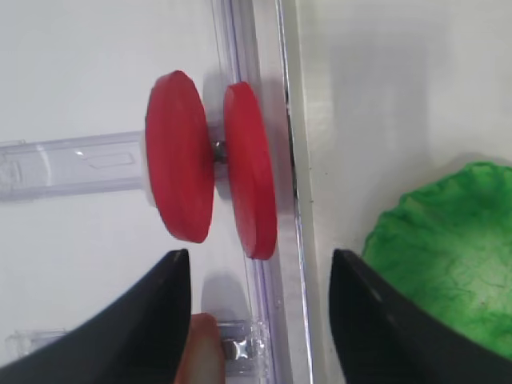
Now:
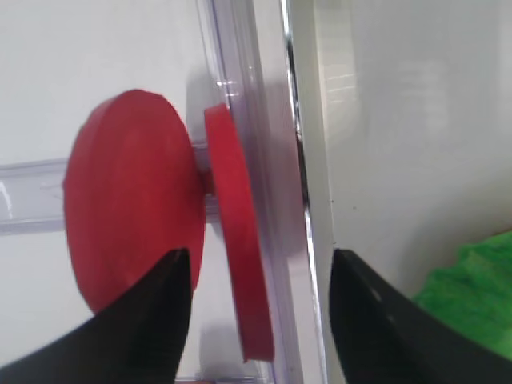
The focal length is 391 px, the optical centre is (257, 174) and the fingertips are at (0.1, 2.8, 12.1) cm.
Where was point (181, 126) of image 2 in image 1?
[201, 107]
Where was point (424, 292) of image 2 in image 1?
[376, 228]
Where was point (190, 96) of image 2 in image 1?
[205, 89]
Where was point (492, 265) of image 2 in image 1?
[423, 208]
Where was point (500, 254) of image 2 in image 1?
[428, 199]
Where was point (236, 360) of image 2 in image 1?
[231, 305]
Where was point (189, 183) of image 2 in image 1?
[204, 153]
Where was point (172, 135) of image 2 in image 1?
[197, 113]
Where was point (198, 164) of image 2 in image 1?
[210, 140]
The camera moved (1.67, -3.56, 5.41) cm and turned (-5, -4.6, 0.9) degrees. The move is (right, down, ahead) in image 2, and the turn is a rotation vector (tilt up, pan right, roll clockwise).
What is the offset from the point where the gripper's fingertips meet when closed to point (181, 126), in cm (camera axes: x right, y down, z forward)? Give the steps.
Same point in image 1: (201, 107)
Lens distortion: small
Without the rotation = (201, 107) rotated by (5, 4.6, -0.9) degrees = (231, 73)
Shift in y = 73 - 126 = -53 px
Pixels from centre = 73 - 174 = -101 px
Depth = (focal length · move down - pixels from centre · move ahead) / shift = (391 · (-3.56) - (-101) · 5.41) / (-53) = (-1391.96 - (-546.41)) / (-53) = -845.55 / (-53) = 16.0 cm
Right of the camera = (x - centre x) · depth / focal length = (181 - 257) · 16.0 / 391 = -3.1 cm
Down from the camera = (y - centre y) · depth / focal length = (126 - 174) · 16.0 / 391 = -2.0 cm
Offset = (right, down, depth) - fingertips = (-3.1, -2.0, 16.0) - (0.1, 2.8, 12.1) = (-3.2, -4.8, 3.9) cm
Would the fingertips close on that exact spot? no
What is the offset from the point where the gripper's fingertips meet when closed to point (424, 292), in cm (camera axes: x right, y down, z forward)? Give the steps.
Same point in image 1: (376, 228)
Lens distortion: small
Without the rotation = (376, 228) rotated by (5, 4.6, -0.9) degrees = (411, 192)
Shift in y = 192 - 292 = -100 px
Pixels from centre = 192 - 174 = 18 px
Depth = (focal length · move down - pixels from centre · move ahead) / shift = (391 · (-3.56) - 18 · 5.41) / (-100) = (-1391.96 - 97.38) / (-100) = -1489.34 / (-100) = 14.9 cm
Right of the camera = (x - centre x) · depth / focal length = (424 - 257) · 14.9 / 391 = 6.4 cm
Down from the camera = (y - centre y) · depth / focal length = (292 - 174) · 14.9 / 391 = 4.5 cm
Offset = (right, down, depth) - fingertips = (6.4, 4.5, 14.9) - (0.1, 2.8, 12.1) = (6.3, 1.7, 2.8) cm
Would the fingertips close on that exact spot? no
